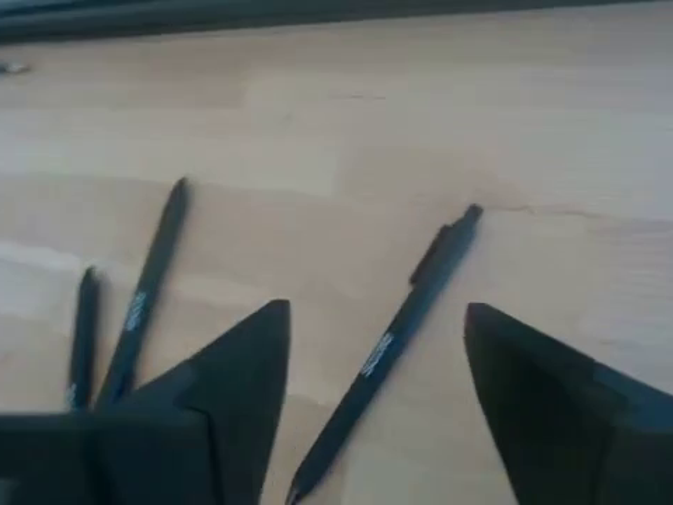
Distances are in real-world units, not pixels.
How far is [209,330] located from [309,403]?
64 mm

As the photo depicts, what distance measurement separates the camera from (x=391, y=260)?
0.204 meters

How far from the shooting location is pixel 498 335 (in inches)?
3.39

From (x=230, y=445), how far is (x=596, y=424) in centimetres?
5.1

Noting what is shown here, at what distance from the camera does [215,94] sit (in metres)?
0.269

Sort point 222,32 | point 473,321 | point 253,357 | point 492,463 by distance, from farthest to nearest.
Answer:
point 222,32 > point 492,463 > point 473,321 > point 253,357

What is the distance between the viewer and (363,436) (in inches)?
7.34

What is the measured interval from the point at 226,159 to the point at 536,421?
8.53 inches

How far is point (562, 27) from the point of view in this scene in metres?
0.207

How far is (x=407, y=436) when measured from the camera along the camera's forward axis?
0.181m

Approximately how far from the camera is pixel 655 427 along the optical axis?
5.4 cm

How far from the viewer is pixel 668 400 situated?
62mm

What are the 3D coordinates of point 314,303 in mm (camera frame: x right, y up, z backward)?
(-10, -24, -210)

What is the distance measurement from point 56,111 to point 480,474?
13.46 inches

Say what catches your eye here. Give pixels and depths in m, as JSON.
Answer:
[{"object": "black pen", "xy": [386, 341], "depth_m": 0.190}]

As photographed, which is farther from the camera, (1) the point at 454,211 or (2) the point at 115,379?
(2) the point at 115,379

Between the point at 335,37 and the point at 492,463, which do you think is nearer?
the point at 492,463

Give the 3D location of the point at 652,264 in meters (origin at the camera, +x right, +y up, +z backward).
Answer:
(0.120, -0.005, -0.168)
